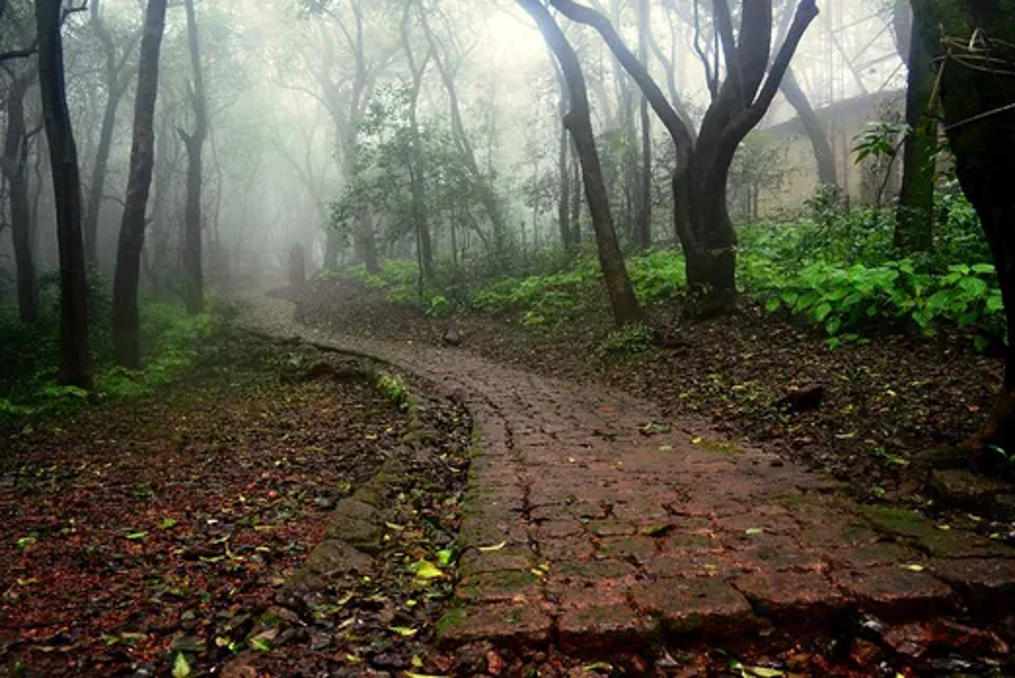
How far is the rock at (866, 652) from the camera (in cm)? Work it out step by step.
Endpoints: (849, 652), (880, 652)
Physical size ~ 10.4 cm
Apparent size = 880 - 849 = 31 px
Focal length ~ 620 px
Depth = focal length * physical size / apparent size = 620 * 10.4 / 31 = 208.0 cm
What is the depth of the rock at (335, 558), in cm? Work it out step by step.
Endpoints: (306, 560), (373, 560)
Physical size ~ 30.3 cm
Apparent size = 373 - 306 = 67 px
Depth = focal length * physical size / apparent size = 620 * 30.3 / 67 = 280.4 cm
